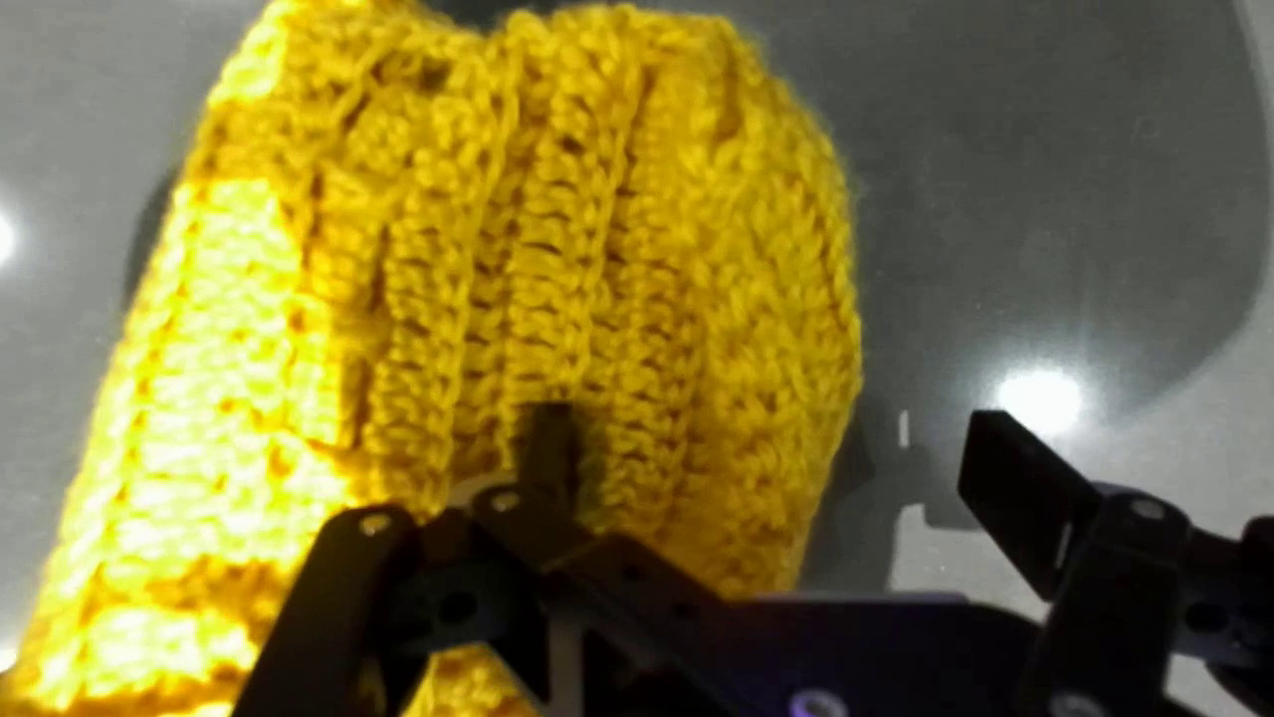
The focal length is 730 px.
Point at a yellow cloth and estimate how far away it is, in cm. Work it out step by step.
Pixel: (506, 220)
Edge pixels: (113, 358), (859, 358)
Size in the image = 859 - 113 = 746 px
True size ≈ 14.0 cm
Depth = focal length × true size / size in the image = 730 × 14.0 / 746 = 13.7 cm
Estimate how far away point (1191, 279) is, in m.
0.19
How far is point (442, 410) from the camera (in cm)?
13.3
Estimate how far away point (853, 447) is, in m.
0.19
